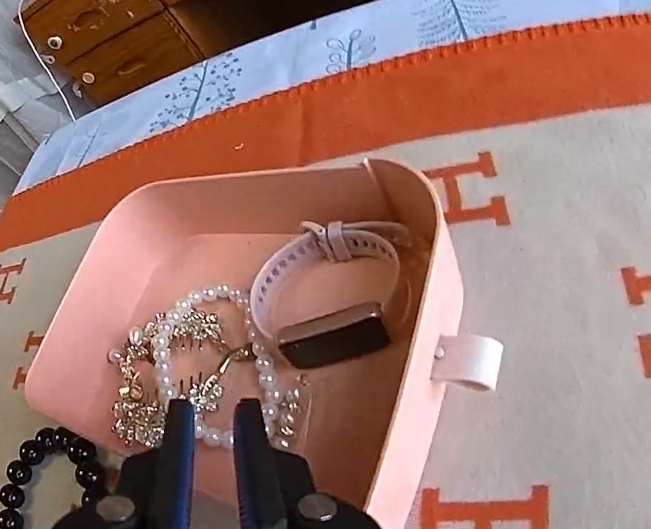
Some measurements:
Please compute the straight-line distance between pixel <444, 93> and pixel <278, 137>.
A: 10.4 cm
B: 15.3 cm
A
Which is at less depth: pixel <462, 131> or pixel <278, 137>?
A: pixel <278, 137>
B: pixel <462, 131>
B
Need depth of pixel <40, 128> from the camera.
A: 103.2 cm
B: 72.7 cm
A
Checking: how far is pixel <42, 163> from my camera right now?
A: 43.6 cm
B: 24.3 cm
A
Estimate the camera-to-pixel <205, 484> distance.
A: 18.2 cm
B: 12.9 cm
A
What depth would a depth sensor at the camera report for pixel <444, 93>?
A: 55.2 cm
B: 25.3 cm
B
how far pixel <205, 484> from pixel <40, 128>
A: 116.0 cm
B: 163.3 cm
A
